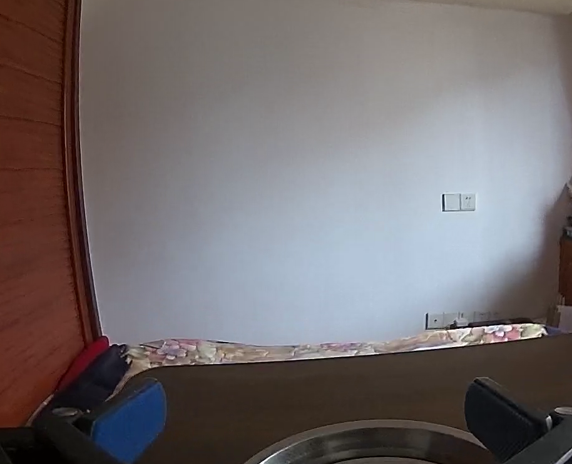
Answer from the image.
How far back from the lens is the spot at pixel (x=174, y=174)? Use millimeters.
Approximately 2201 mm

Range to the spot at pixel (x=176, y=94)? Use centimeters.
Approximately 215.5 cm

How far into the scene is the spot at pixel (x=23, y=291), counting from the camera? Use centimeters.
Approximately 99.0 cm

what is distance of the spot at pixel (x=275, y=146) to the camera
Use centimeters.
Approximately 215.7 cm

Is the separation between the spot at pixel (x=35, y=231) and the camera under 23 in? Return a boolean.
False

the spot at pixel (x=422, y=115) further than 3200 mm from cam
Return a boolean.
False

